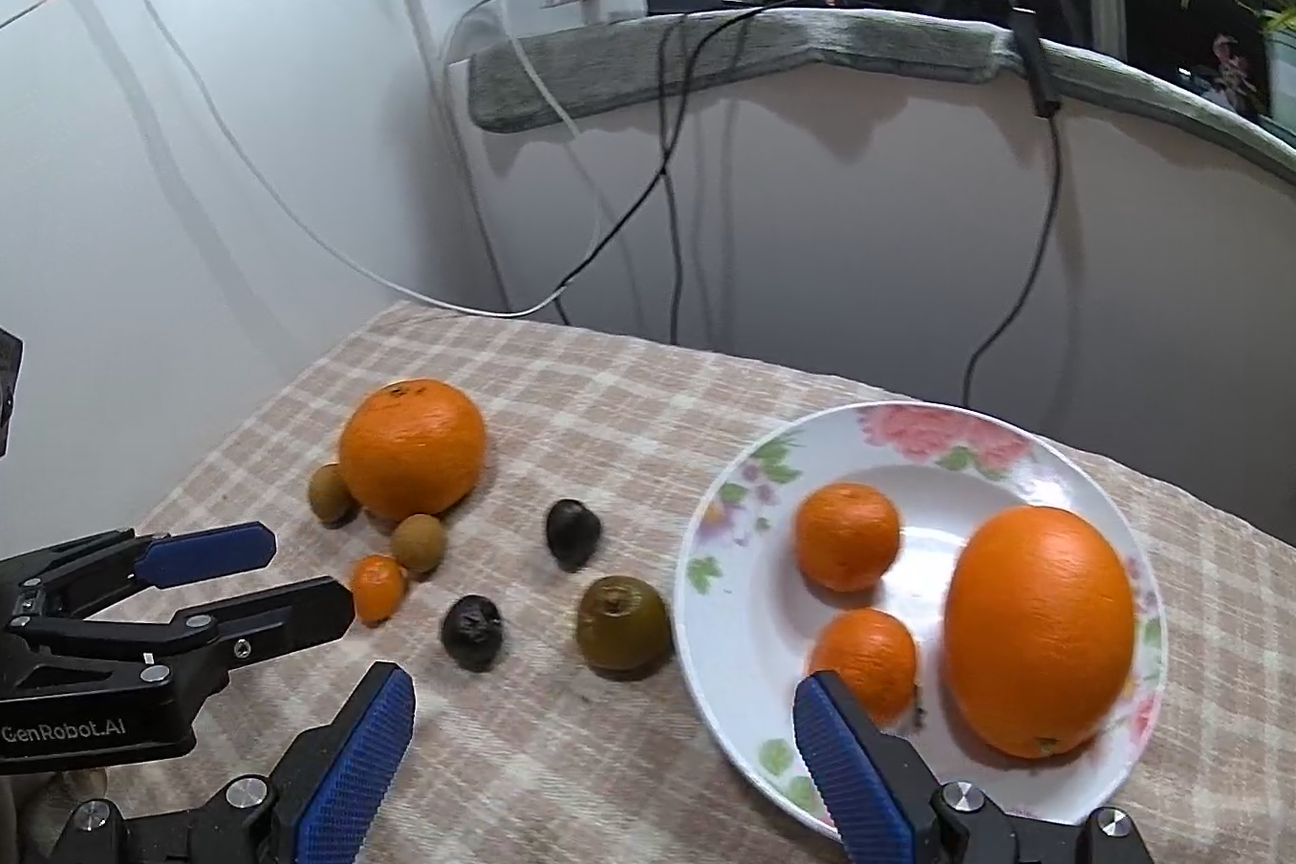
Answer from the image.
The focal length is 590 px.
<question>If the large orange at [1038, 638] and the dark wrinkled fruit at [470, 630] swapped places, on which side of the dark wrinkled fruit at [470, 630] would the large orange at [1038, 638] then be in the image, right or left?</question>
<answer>Left</answer>
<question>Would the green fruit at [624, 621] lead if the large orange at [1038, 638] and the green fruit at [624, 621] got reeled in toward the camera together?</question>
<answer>No</answer>
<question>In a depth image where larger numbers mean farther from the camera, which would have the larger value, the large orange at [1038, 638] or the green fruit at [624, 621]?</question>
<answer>The green fruit</answer>
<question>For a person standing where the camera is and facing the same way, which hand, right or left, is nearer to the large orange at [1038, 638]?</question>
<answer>Right</answer>
